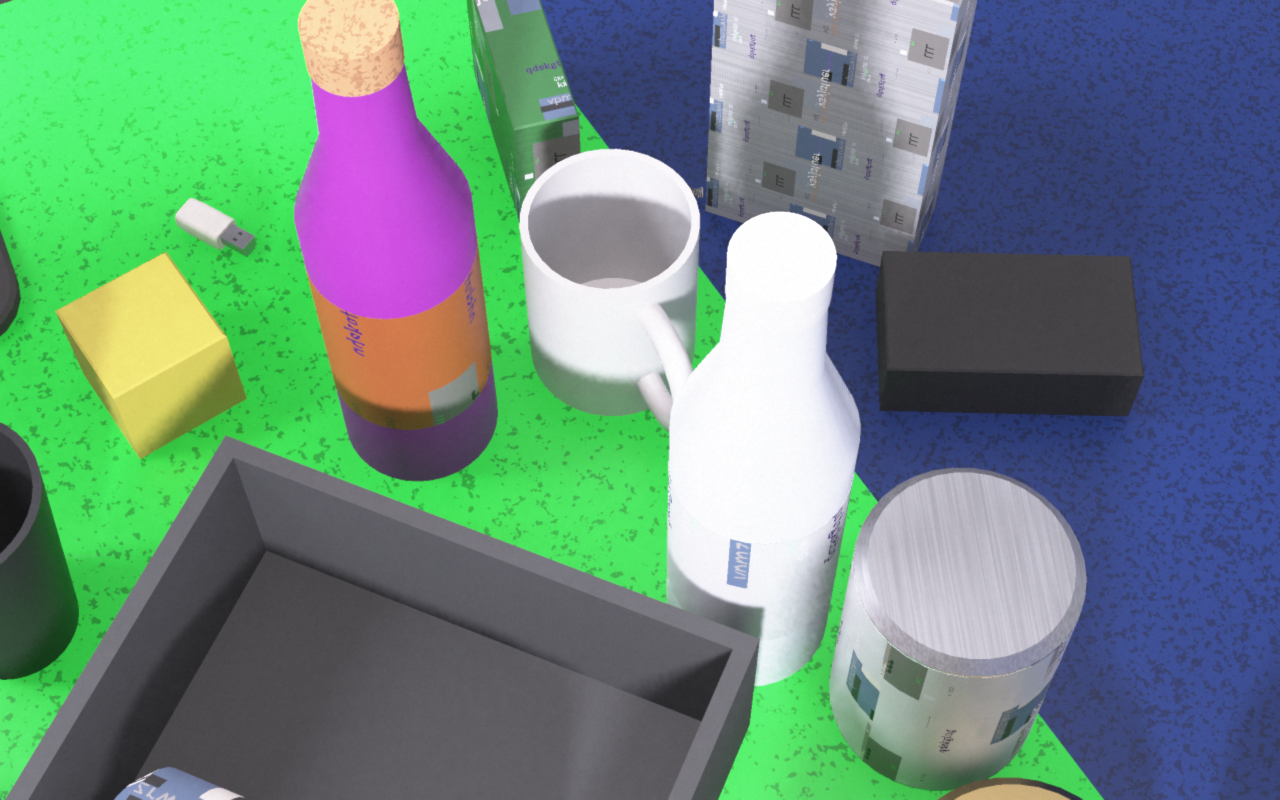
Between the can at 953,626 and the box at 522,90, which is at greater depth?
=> The box is deeper.
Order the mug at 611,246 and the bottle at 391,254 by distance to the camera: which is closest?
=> The bottle, it seems.
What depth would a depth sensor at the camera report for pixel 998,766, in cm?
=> Its depth is about 71.7 centimeters.
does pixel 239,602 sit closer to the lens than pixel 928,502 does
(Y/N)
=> N
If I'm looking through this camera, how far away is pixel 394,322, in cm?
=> Depth: 69.3 centimeters.
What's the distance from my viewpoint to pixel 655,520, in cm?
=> Close to 78.1 centimeters.
